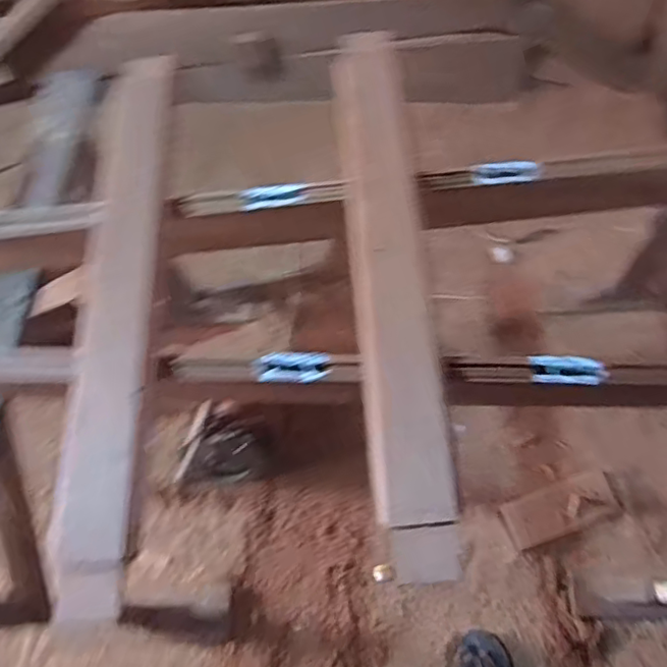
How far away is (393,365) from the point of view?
0.62 m

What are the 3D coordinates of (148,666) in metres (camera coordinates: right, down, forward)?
(-0.384, 0.698, 1.347)

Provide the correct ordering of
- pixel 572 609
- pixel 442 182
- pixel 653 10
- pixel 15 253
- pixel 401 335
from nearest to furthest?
pixel 401 335 → pixel 442 182 → pixel 15 253 → pixel 572 609 → pixel 653 10

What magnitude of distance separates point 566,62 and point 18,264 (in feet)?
5.26

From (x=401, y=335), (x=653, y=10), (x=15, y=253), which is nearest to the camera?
(x=401, y=335)

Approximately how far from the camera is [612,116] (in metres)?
1.81

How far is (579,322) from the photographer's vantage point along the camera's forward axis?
1546 millimetres

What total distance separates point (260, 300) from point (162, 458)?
18.66 inches

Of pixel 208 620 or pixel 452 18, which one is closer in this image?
pixel 208 620

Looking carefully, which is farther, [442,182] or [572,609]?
[572,609]

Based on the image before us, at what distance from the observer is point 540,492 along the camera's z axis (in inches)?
53.77

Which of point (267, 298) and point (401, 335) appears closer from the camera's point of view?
point (401, 335)

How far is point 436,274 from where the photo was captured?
168.0 centimetres

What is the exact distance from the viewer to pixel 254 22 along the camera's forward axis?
5.445 ft

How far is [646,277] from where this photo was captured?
56.11 inches

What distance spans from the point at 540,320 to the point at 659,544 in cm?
59.7

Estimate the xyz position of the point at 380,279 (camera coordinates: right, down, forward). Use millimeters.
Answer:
(54, -61, 667)

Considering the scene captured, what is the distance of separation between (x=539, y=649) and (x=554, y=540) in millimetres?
216

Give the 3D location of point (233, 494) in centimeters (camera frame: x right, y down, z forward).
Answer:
(-23.3, 38.2, 149.6)

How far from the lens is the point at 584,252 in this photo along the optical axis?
154.8 cm

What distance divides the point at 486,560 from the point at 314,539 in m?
0.39

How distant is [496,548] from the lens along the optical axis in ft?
4.38

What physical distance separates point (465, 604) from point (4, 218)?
1.13 m
